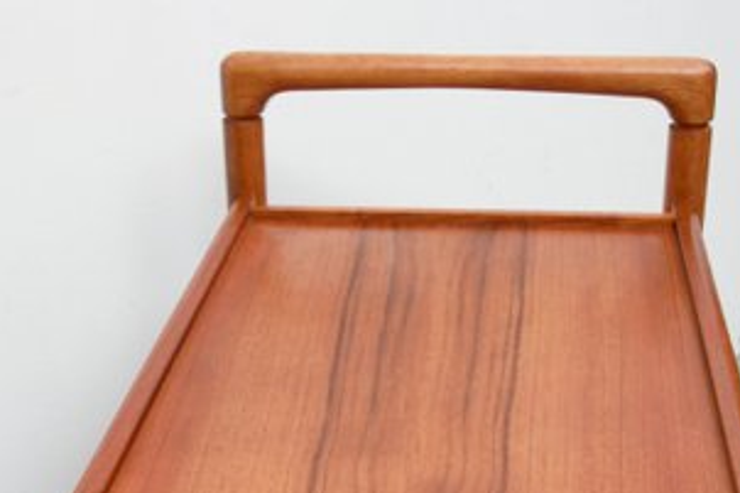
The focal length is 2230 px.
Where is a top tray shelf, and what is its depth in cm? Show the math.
Position in the image: (439, 459)
Opposite edges: (94, 467), (733, 459)
Apparent span = sqrt((733 - 94)**2 + (467 - 459)**2) = 639 px
Actual span ~ 39.3 cm
Depth = focal length * actual span / apparent span = 2230 * 39.3 / 639 = 137.2 cm
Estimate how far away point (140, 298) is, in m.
1.81
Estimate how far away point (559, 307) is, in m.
1.52
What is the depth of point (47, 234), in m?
1.70
